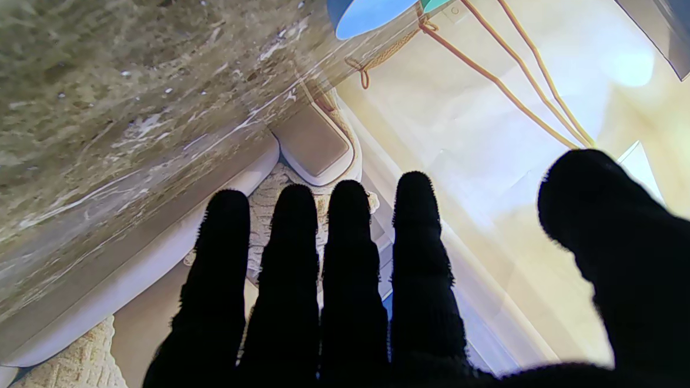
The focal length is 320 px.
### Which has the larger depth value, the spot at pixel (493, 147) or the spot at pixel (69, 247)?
The spot at pixel (493, 147), I'd say.

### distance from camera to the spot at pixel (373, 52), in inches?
18.7 inches, roughly.

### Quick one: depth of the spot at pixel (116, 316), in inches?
About 19.3 inches from the camera.

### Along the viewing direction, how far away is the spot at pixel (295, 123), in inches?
I'd estimate 20.5 inches.

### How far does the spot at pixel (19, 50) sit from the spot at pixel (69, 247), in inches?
Estimated: 12.4 inches.

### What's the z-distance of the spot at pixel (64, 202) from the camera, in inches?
It's 8.3 inches away.

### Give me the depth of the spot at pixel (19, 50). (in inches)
Somewhere near 3.6 inches.

